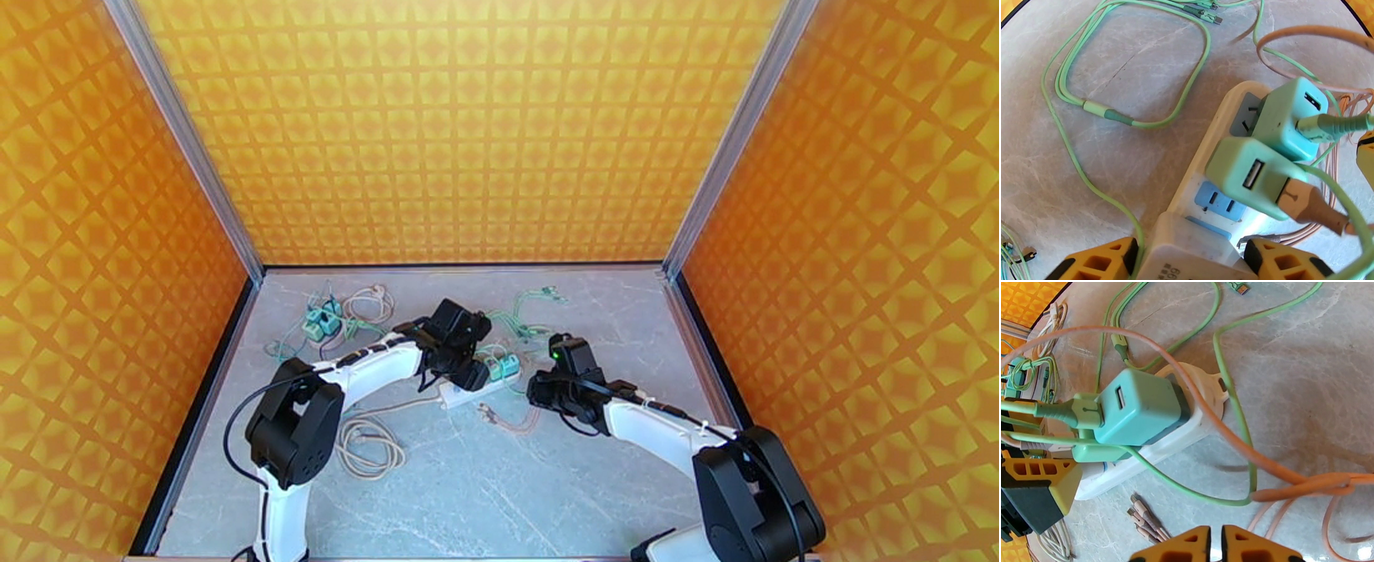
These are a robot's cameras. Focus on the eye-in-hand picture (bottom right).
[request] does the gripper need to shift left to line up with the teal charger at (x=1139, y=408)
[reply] yes
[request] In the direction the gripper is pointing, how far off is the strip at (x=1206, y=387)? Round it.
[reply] 7 centimetres more.
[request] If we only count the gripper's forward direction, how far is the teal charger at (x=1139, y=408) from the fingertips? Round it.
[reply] Looks like 3 centimetres.
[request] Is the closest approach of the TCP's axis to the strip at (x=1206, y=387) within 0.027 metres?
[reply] no
